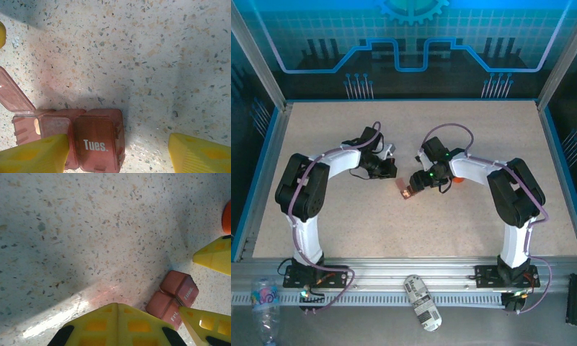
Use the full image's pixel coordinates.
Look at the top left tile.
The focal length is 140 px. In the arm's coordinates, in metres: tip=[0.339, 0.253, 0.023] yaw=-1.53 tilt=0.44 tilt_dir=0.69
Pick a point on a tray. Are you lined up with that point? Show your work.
Tray: at (97, 140)
Spot straight below the gripper: (118, 140)
Error right in the picture ≈ -0.011 m
Error up in the picture ≈ 0.002 m
Picture right, in the arm's axes = (cos(yaw), sin(yaw)) = (cos(-1.53), sin(-1.53)) = (0.041, -0.999)
Picture up, in the arm's axes = (-sin(yaw), cos(yaw)) = (0.999, 0.041)
Move = error right * picture right + error up * picture up = -0.011 * (0.041, -0.999) + 0.002 * (0.999, 0.041) = (0.002, 0.011) m
New position = tip + move = (0.339, 0.253) + (0.002, 0.011) = (0.341, 0.264) m
Distance to move = sqrt(0.002^2 + 0.011^2) = 0.011 m
Lined up (within 0.02 m)? 0.011 < 0.02, so yes
